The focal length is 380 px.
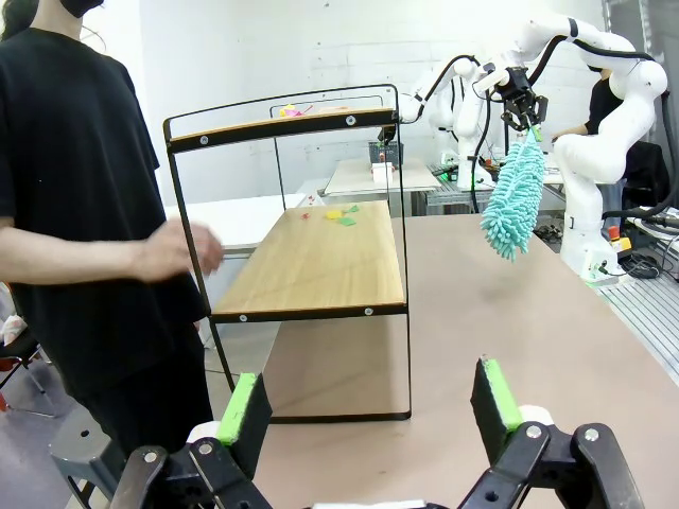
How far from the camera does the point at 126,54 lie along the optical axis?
1.494 metres

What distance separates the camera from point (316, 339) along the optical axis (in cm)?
60.1

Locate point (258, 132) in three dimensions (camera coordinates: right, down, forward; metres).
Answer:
(-0.069, -0.108, 0.306)

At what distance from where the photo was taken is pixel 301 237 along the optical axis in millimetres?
572

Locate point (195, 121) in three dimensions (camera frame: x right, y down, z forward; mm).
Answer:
(-945, -910, 2277)

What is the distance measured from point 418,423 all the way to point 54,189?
543mm

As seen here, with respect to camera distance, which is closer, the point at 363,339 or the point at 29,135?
the point at 29,135

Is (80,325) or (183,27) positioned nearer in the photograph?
(80,325)

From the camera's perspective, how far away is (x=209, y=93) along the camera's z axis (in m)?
2.428

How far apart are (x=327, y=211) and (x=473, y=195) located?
4.823 feet

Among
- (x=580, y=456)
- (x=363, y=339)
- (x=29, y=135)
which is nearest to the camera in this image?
(x=580, y=456)

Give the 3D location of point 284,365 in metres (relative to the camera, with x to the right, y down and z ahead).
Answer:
(-0.081, 0.154, 0.546)

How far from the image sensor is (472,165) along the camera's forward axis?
6.324 ft

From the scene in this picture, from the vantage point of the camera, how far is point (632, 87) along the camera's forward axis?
72.5 cm

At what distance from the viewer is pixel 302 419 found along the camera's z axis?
1.424 feet

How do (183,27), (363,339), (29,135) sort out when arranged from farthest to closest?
(183,27) → (363,339) → (29,135)

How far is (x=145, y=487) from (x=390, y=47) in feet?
12.174

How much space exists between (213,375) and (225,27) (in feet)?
8.787

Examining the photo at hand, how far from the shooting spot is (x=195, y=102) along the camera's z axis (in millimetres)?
2231

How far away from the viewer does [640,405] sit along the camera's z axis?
1.172 feet

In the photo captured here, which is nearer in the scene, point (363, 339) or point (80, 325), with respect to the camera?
point (80, 325)

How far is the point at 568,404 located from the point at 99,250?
24.49 inches

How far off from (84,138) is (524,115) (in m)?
0.865
